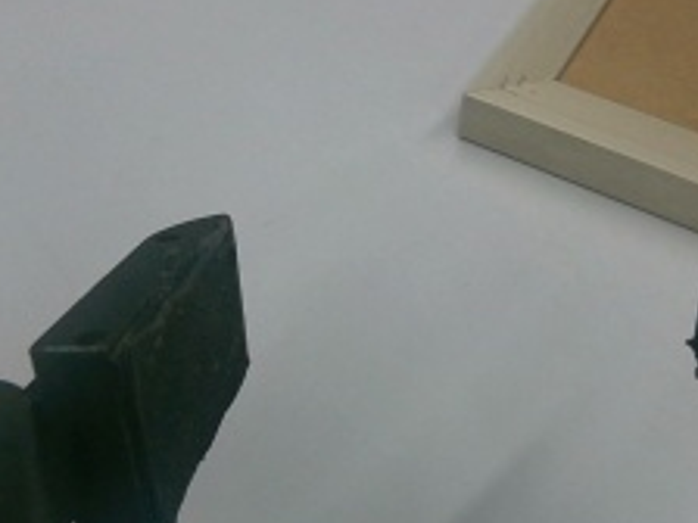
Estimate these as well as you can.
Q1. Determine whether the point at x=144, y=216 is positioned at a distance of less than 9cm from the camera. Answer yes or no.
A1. No

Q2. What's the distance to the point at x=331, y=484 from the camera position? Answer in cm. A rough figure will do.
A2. 16

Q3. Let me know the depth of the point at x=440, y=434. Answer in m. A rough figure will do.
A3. 0.17

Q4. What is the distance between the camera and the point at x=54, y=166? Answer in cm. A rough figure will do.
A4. 23

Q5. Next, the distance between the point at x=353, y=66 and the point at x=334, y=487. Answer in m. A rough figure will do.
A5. 0.16

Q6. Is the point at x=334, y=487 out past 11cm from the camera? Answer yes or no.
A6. Yes

